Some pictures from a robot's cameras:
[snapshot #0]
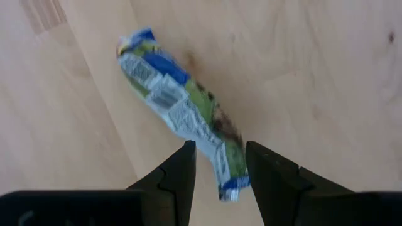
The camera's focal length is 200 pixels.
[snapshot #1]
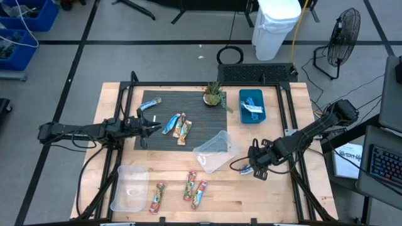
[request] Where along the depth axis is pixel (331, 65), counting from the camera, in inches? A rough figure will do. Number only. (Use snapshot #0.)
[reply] 5
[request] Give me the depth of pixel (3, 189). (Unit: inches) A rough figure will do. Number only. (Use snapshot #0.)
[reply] 7
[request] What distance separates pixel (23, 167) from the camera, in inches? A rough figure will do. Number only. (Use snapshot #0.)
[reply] 7
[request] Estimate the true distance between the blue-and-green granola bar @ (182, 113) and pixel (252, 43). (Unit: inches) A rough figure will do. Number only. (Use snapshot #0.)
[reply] 3
